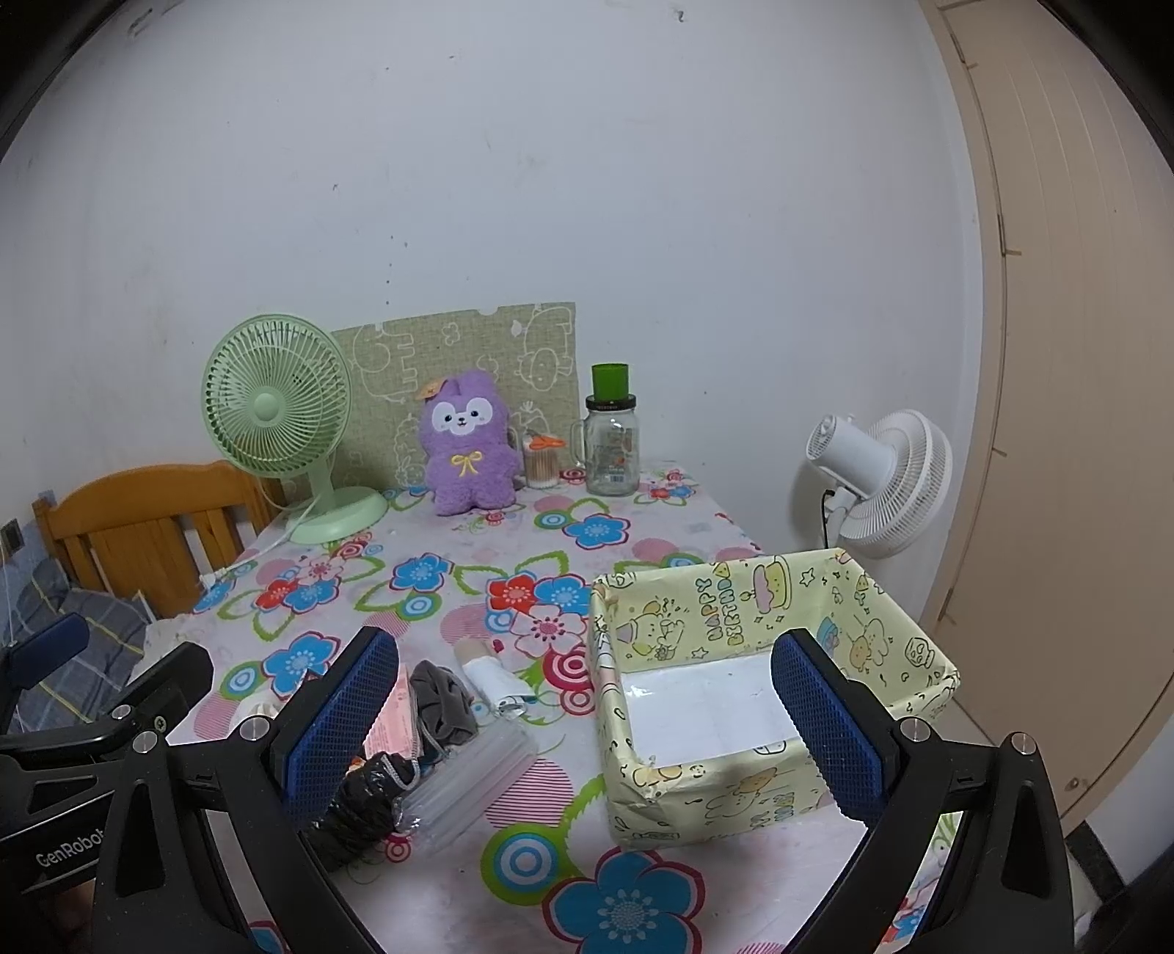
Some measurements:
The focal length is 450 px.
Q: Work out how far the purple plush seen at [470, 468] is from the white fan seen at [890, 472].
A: 69.3 centimetres.
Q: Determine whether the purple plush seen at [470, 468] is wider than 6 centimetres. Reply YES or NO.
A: YES.
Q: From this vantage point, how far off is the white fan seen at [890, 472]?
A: 65.8 centimetres.
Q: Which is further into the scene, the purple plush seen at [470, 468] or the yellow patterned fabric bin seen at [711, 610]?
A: The purple plush.
